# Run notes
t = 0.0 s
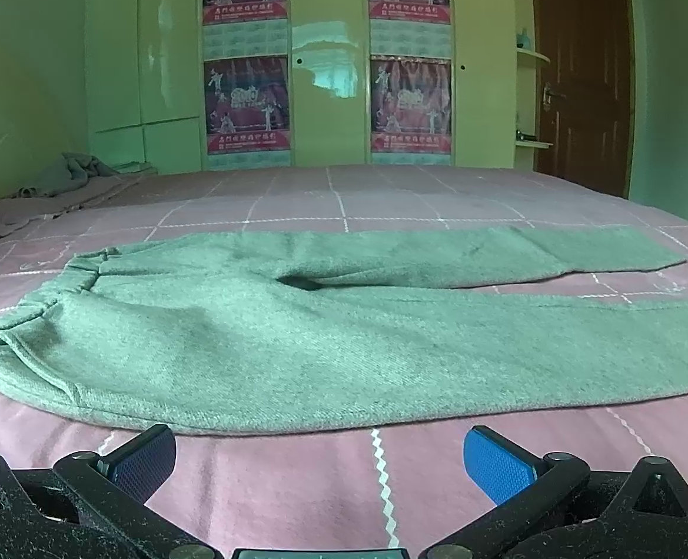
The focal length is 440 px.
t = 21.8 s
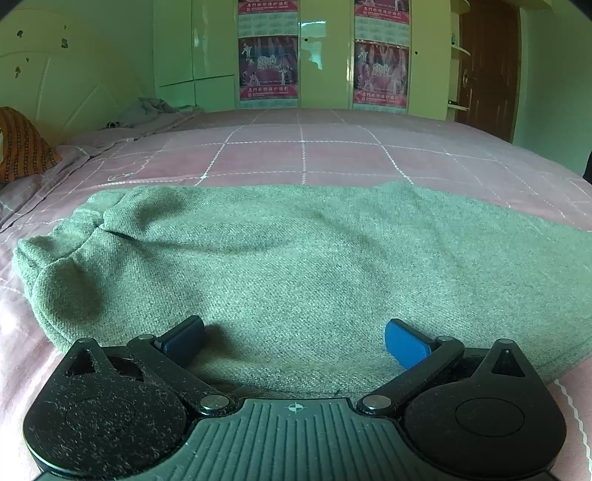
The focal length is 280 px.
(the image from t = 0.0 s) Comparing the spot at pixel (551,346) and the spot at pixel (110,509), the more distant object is the spot at pixel (551,346).
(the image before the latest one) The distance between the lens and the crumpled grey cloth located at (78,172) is 122 cm.
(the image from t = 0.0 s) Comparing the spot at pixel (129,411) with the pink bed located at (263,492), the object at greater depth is the spot at pixel (129,411).
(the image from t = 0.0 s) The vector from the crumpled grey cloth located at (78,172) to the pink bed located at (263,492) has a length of 138 cm.
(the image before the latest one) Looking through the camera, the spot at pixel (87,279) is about 43 cm away.
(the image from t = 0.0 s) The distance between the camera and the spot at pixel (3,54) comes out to 106 cm.
